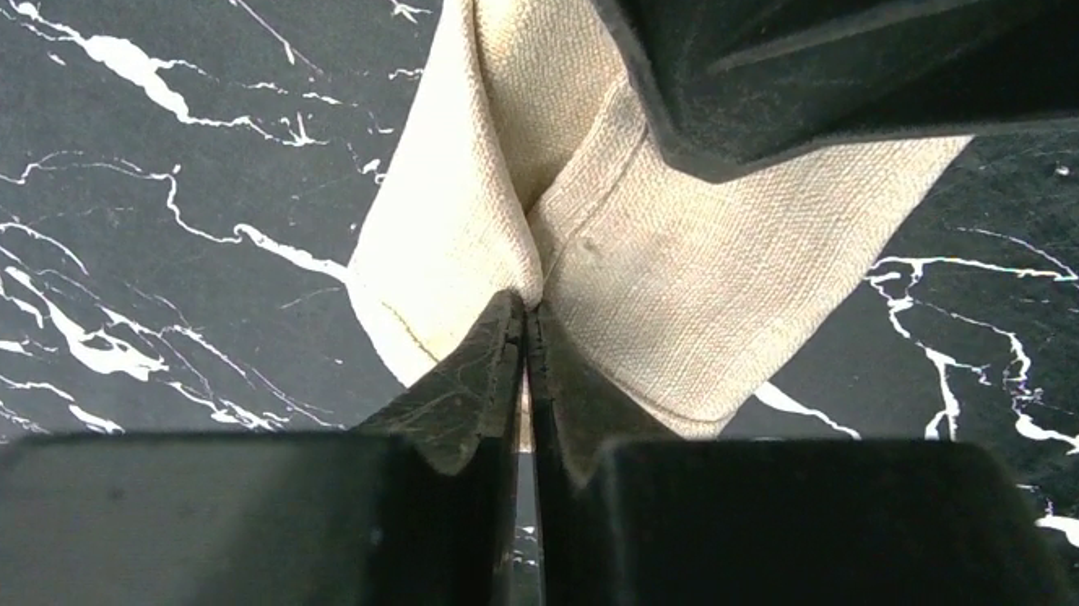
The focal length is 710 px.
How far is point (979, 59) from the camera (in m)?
0.076
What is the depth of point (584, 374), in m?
0.098
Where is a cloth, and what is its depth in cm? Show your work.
Position in the image: (693, 273)
Edges: (413, 106), (811, 333)
Size in the image = sqrt((811 - 413)^2 + (333 - 106)^2) = 458 px
Actual size: about 9.1 cm
Distance = focal length * actual size / size in the image = 710 * 9.1 / 458 = 14.1 cm
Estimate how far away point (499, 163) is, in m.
0.133
